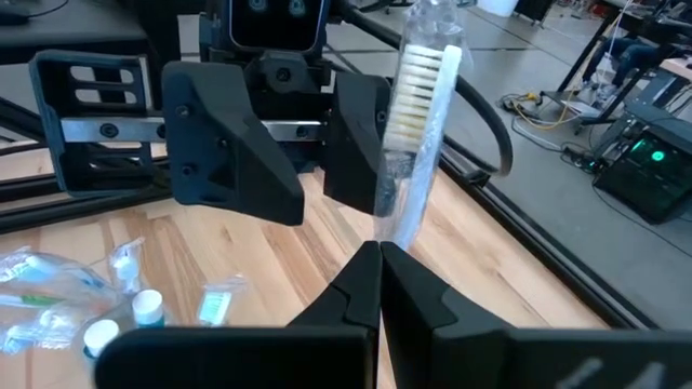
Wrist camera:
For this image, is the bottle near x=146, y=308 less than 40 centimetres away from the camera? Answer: Yes
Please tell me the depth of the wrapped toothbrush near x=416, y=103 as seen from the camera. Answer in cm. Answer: I'd estimate 10.7 centimetres.
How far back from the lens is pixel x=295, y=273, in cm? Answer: It's roughly 46.7 centimetres from the lens.
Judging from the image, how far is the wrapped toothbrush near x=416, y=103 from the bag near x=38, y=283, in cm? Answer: 27.2 centimetres
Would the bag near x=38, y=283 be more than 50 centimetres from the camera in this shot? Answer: No
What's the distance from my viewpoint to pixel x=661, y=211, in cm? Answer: Its depth is about 245.3 centimetres.
